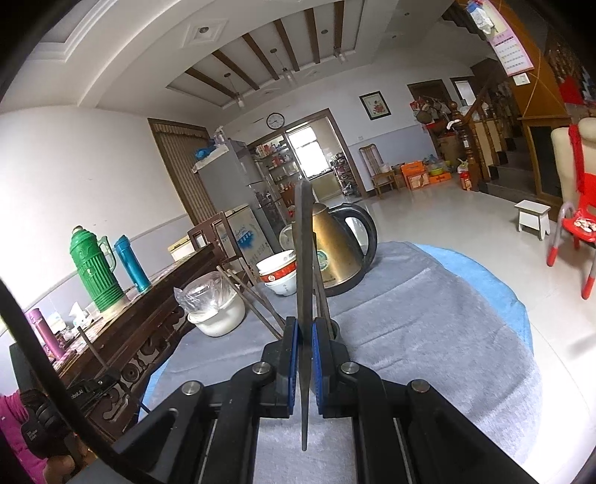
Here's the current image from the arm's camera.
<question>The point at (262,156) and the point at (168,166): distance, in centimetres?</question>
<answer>I'd say 242.2 cm.</answer>
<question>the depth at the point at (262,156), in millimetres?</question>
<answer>About 4279 mm.</answer>
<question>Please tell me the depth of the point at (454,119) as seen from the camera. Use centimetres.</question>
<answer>Somewhere near 189.7 cm.</answer>
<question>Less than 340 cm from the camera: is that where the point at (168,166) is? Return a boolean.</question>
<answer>True</answer>
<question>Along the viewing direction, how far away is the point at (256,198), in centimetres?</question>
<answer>It's roughly 281.7 cm from the lens.</answer>
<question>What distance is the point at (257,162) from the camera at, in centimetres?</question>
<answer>Looks like 354.7 cm.</answer>
